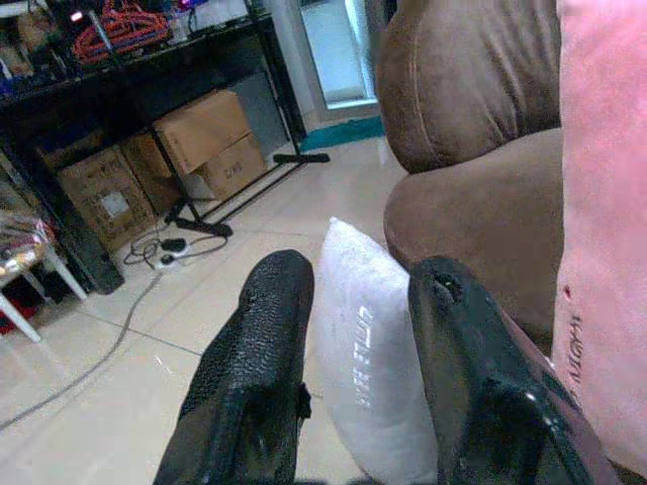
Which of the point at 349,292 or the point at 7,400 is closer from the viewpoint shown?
the point at 349,292

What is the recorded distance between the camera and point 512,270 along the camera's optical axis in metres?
0.475

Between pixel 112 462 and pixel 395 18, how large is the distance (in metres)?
1.072

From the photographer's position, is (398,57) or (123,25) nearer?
(398,57)

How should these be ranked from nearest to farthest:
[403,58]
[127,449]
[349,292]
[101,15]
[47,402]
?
[349,292], [403,58], [127,449], [47,402], [101,15]

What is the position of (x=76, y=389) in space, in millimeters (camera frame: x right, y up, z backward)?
(-706, -410, -1127)

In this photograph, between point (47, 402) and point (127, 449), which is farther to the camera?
point (47, 402)

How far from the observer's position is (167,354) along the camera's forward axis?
114.6 cm

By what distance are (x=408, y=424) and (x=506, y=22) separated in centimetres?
68.5

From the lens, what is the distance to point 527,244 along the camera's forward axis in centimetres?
48.4

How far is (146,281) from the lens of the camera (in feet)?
5.022

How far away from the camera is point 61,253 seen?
1.495 m

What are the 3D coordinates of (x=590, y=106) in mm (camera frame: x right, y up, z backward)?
(186, 97, -296)

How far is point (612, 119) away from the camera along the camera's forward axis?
0.919 ft

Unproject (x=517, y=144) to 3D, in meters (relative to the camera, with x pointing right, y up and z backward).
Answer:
(0.332, 0.173, -0.738)

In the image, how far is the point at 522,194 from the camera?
0.552m

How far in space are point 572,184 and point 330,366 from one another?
1.368 ft

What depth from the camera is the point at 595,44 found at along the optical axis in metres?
0.289

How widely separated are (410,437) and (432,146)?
0.475 metres

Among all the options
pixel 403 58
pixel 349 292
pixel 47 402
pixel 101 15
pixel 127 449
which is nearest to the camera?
pixel 349 292

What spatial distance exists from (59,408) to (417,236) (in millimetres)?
1070

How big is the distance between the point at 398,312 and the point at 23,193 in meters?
1.442

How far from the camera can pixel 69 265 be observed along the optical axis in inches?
60.17
